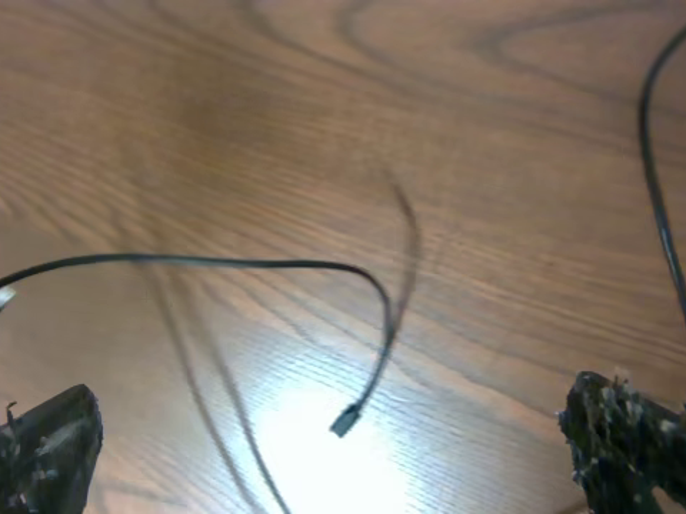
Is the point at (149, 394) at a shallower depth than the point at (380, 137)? Nope
